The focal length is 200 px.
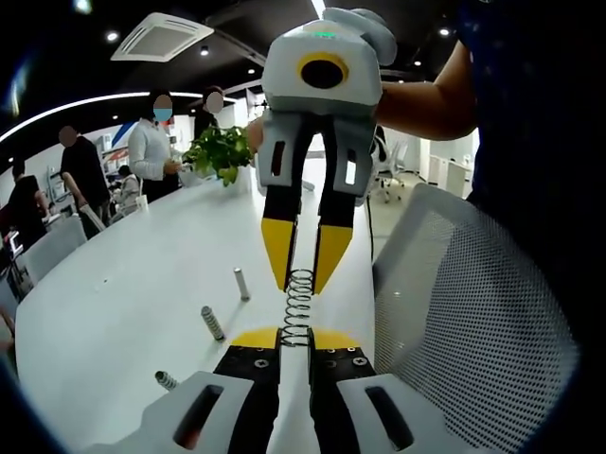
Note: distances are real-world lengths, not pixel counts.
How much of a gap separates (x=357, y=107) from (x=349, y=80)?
0.02 m

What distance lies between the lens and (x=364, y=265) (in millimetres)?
343

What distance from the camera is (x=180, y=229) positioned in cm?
56.5

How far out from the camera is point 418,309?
0.661 ft

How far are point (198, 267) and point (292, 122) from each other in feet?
1.15

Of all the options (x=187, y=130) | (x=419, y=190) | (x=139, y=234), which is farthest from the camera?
(x=187, y=130)

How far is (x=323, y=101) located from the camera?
111mm

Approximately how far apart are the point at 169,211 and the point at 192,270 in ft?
1.91

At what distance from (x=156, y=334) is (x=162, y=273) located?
0.574 ft

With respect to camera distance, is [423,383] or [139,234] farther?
[139,234]

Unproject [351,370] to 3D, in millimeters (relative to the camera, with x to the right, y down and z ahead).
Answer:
(20, 52, 62)

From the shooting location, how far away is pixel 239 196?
831mm

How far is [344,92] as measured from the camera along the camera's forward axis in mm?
99

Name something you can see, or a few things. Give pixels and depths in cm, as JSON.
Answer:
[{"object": "bare upright metal pin", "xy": [242, 282], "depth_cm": 27.3}]

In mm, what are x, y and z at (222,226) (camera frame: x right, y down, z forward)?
(-226, -24, 552)

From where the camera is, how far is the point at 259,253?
1.332 ft

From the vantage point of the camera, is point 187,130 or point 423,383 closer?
point 423,383

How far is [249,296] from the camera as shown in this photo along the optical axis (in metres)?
0.29
